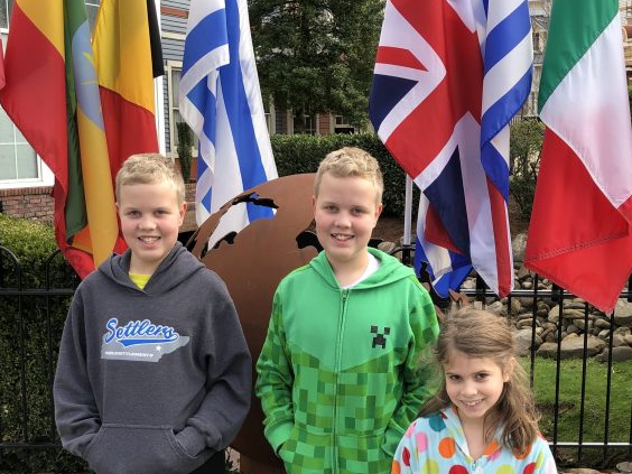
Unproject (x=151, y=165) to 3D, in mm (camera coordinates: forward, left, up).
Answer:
(2799, 497, 215)

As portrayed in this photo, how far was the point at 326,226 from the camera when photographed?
265cm

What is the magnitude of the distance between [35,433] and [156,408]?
2005 mm

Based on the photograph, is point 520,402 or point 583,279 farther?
point 583,279

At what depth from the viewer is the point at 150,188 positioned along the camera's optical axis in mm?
2735

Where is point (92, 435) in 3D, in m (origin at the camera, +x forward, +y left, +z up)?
(2.66, 0.65, -0.58)

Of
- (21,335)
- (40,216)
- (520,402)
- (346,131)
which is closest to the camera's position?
(520,402)

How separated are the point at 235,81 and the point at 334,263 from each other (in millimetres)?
2528

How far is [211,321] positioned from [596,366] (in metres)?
5.34

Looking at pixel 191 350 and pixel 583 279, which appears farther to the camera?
pixel 583 279

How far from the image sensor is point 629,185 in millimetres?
3674

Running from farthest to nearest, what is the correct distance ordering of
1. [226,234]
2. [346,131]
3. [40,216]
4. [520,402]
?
[346,131], [40,216], [226,234], [520,402]

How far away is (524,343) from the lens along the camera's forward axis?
7748 millimetres

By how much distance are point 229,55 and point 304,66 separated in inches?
760

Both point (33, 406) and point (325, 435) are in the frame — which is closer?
point (325, 435)

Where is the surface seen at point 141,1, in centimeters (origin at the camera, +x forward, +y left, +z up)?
(443, 82, 111)

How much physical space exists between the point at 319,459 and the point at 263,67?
73.6 feet

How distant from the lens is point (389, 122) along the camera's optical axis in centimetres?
381

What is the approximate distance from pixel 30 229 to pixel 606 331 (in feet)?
17.0

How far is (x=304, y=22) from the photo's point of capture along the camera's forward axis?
969 inches

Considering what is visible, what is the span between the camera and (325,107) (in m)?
24.8

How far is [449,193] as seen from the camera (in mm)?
3867

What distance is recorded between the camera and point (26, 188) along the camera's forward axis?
12680 millimetres
